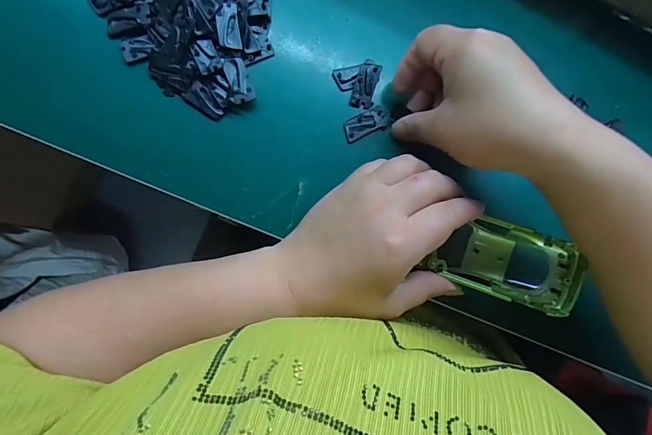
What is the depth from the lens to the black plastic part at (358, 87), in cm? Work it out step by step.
Edge pixels: (331, 73), (381, 73)
True size across the line of sight ≈ 3.9 cm
Apparent size = 381 − 331 = 50 px
Focal length ≈ 390 px
Distance = focal length × true size ÷ apparent size = 390 × 3.9 ÷ 50 = 30.4 cm
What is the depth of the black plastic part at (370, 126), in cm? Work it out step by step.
Edge pixels: (344, 133), (388, 114)
True size across the line of sight ≈ 3.8 cm
Apparent size = √((388 − 344)² + (133 − 114)²) = 48 px
Distance = focal length × true size ÷ apparent size = 390 × 3.8 ÷ 48 = 30.9 cm
